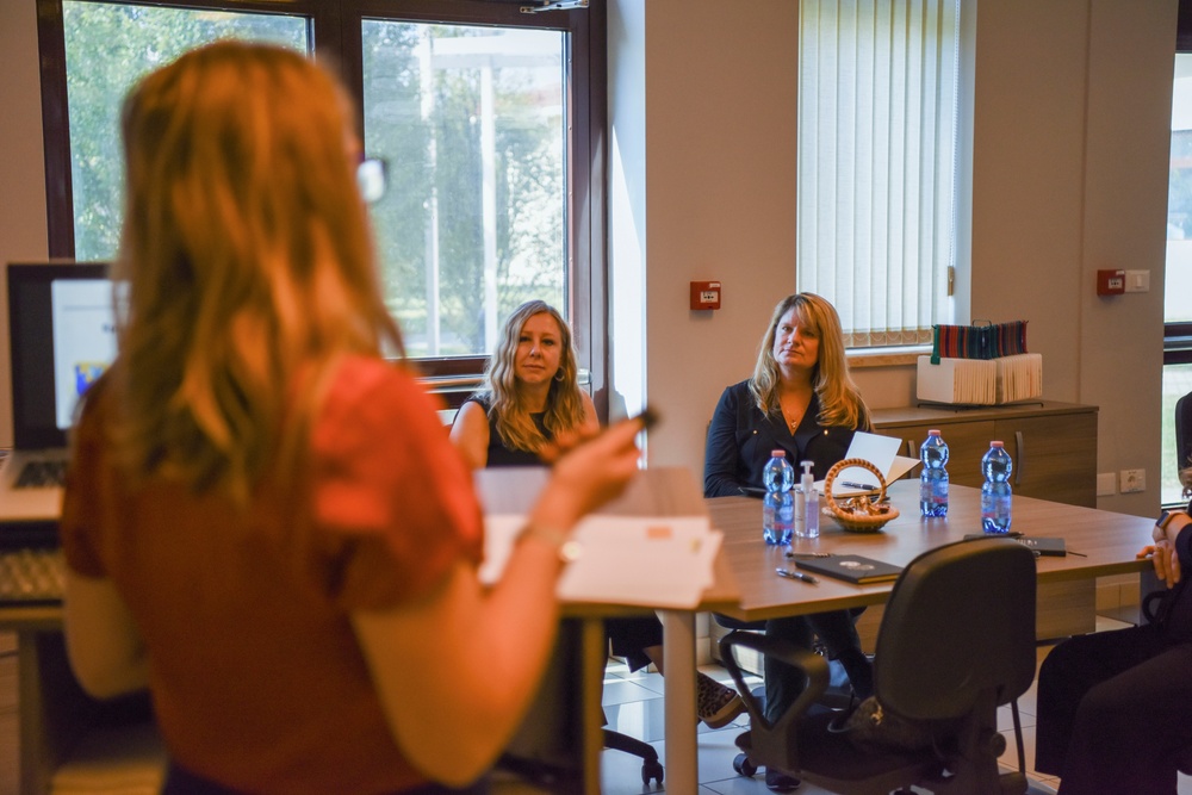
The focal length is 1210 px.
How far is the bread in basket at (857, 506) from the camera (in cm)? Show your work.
Opposite edges: (827, 508), (897, 508)
Physical size ~ 18.3 cm
Apparent size = 897 - 827 = 70 px
Depth = focal length * physical size / apparent size = 1210 * 18.3 / 70 = 316.3 cm
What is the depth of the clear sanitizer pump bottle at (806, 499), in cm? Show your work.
Opposite edges: (806, 460), (806, 538)
Physical size ~ 20.0 cm
Apparent size = 538 - 460 = 78 px
Depth = focal length * physical size / apparent size = 1210 * 20.0 / 78 = 310.3 cm
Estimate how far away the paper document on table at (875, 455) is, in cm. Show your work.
Opposite edges: (832, 492), (919, 460)
Physical size ~ 25.3 cm
Apparent size = sqrt((919 - 832)**2 + (492 - 460)**2) = 93 px
Depth = focal length * physical size / apparent size = 1210 * 25.3 / 93 = 329.2 cm
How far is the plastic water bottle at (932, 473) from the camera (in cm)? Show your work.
Opposite edges: (935, 429), (934, 517)
Physical size ~ 24.2 cm
Apparent size = sqrt((935 - 934)**2 + (517 - 429)**2) = 88 px
Depth = focal length * physical size / apparent size = 1210 * 24.2 / 88 = 332.8 cm
